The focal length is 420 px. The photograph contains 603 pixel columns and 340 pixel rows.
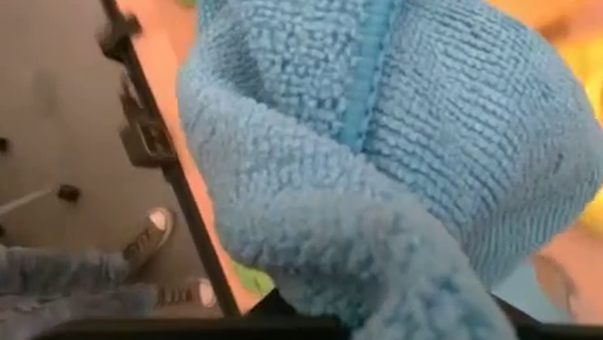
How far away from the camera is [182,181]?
1.621 feet

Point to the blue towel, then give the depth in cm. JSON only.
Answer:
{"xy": [389, 117], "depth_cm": 7.8}

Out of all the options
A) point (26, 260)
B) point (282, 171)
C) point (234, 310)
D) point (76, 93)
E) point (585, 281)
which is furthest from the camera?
point (76, 93)

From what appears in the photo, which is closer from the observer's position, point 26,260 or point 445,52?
point 445,52

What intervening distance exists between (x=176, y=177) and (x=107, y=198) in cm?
119.0

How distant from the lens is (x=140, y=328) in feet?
0.12

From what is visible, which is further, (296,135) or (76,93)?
(76,93)

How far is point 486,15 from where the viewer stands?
85mm

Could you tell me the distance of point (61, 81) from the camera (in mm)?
1649

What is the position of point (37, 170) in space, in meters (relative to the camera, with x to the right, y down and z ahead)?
(-1.001, 0.002, 1.650)

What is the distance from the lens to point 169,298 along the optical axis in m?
1.37

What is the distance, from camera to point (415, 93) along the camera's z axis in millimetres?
80

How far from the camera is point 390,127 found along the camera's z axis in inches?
3.08

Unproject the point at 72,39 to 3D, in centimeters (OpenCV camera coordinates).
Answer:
(-87.9, -50.0, 165.0)

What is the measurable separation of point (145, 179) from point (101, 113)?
31.8 cm

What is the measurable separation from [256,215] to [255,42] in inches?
1.28

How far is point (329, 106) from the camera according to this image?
77 mm

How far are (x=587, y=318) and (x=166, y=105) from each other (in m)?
0.49
